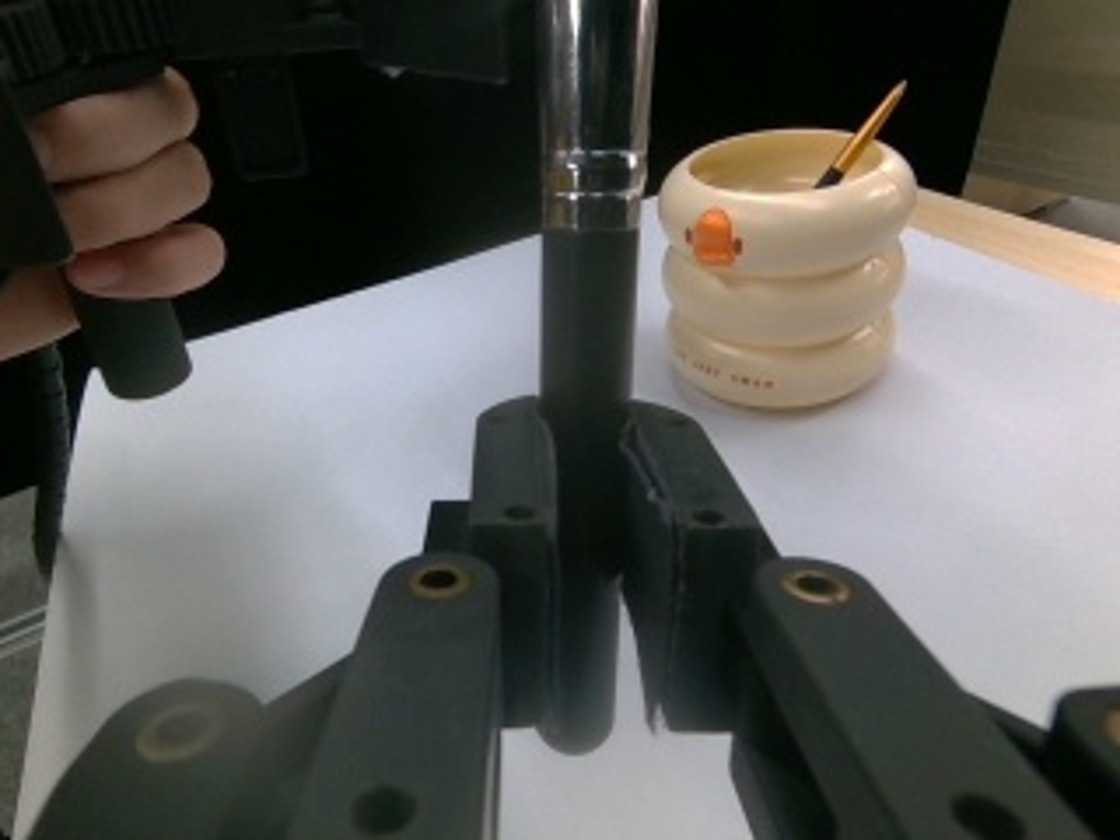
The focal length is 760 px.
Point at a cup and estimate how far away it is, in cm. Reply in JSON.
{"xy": [785, 260], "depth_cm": 29.0}
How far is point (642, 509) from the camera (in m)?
0.083
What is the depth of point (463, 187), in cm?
85.3
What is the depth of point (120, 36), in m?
0.159
